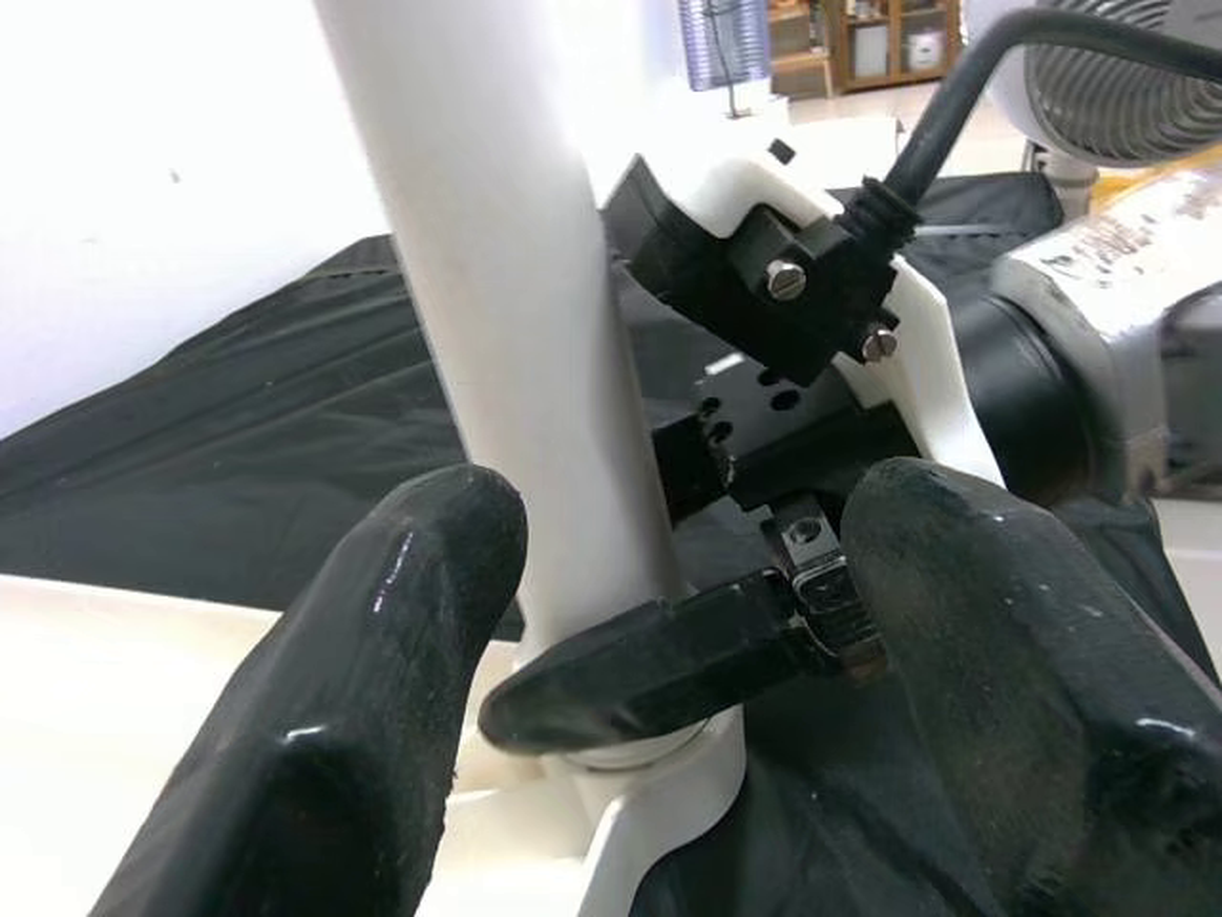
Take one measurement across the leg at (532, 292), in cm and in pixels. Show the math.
Actual span ≈ 3.5 cm
Edges: (424, 328), (606, 269)
Span in the image = √((606 − 424)² + (328 − 269)²) = 191 px
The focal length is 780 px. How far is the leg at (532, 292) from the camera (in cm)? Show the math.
Depth = focal length × actual span / span in the image = 780 × 3.5 / 191 = 14.3 cm
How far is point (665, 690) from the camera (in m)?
0.142
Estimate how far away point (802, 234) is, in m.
0.113
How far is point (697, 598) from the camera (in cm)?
14.8
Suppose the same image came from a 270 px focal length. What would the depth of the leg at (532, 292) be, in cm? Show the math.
Depth = focal length × actual span / span in the image = 270 × 3.5 / 191 = 4.9 cm
